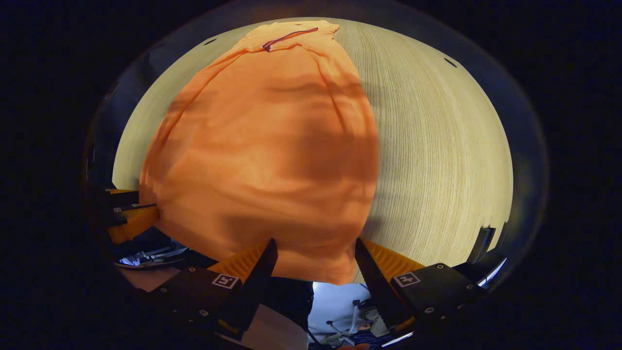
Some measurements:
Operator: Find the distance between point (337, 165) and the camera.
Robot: 5.2 inches
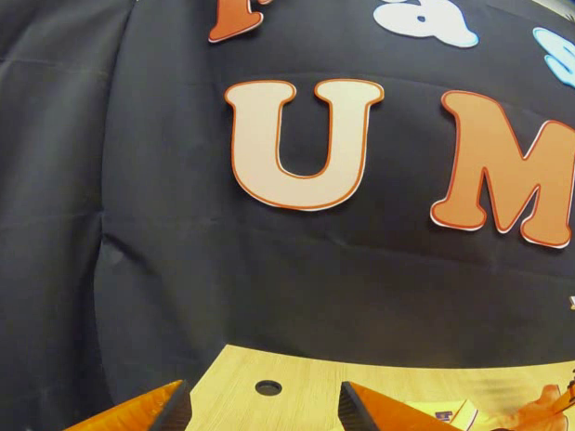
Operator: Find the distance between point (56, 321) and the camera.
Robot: 17.2 inches
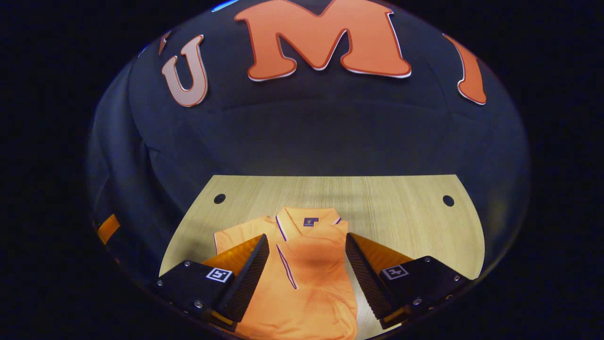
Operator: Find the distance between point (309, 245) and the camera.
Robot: 13.0 inches
